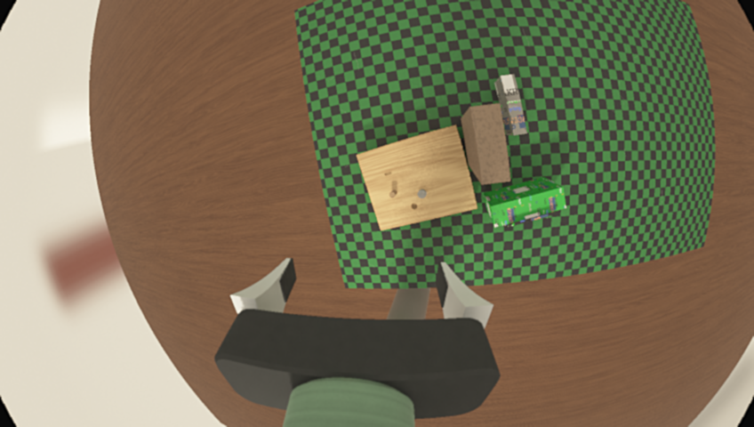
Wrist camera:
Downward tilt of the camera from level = 67°
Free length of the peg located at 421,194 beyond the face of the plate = 7 millimetres
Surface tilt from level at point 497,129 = 0°
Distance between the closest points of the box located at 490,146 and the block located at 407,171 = 4 millimetres
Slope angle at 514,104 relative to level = 0°
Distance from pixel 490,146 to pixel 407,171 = 168 millimetres
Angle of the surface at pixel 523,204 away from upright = 89°
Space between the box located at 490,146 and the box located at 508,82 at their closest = 39 millimetres
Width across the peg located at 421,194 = 13 millimetres
